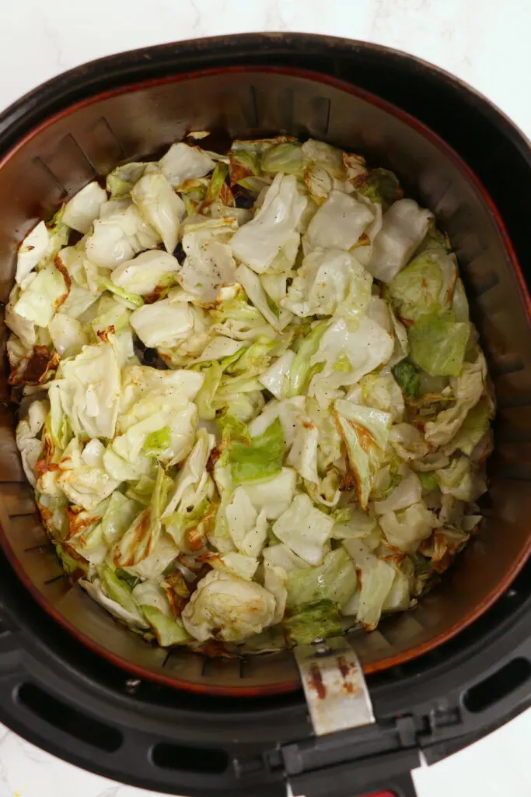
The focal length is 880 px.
[request] The white cabbage piece @ [363, 443] length? Use centimetres.
[reply] 4.0
